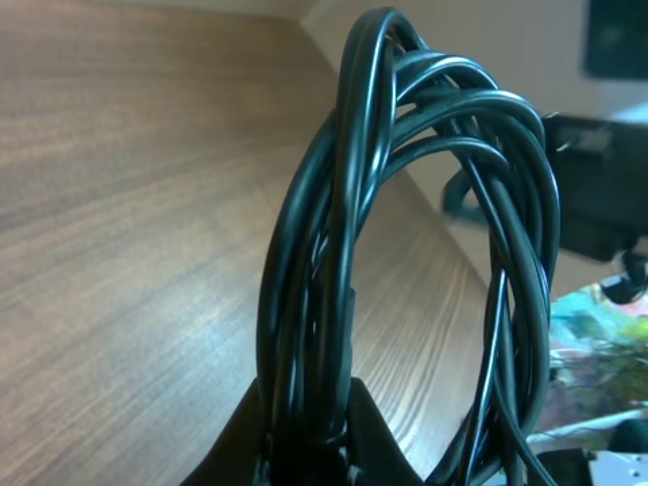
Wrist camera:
How far away from the viewer does the spot at pixel (450, 242) sit? Tell me briefly.
=> Depth: 93.0 centimetres.
Which one is more distant from the lens: the spot at pixel (236, 30) or the spot at pixel (610, 421)? Answer in a sentence.
=> The spot at pixel (610, 421) is further away.
From the camera, how far is the spot at pixel (228, 224)? Tell me briefly.
=> Somewhere near 48.4 centimetres.
Tell me the distance from the viewpoint to the spot at pixel (35, 150). Answer in a sentence.
=> The spot at pixel (35, 150) sits about 36.0 centimetres away.
What's the straight distance from the spot at pixel (489, 184) over to the spot at pixel (247, 19)? Answer in a sentence.
=> It comes to 77.3 centimetres.
Which is at a greater distance from the camera, the spot at pixel (489, 184) or the spot at pixel (247, 19)? Tell me briefly.
=> Looks like the spot at pixel (247, 19).
From the spot at pixel (450, 242), how far is the spot at pixel (610, 421)? Tell me briefly.
=> ~177.8 centimetres
